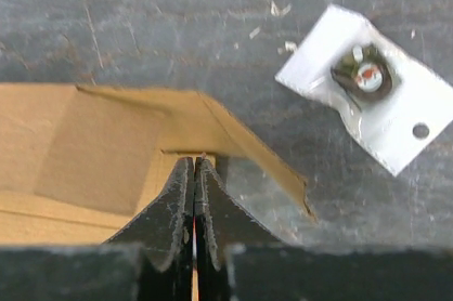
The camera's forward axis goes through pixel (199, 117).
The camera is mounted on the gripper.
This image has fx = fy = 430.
Operator: Identify the white packet and give its position relative to the camera as x, y, z in centimetres, using the axes x right, y down, z forward.
Robot: [11.1, -0.8, 21.1]
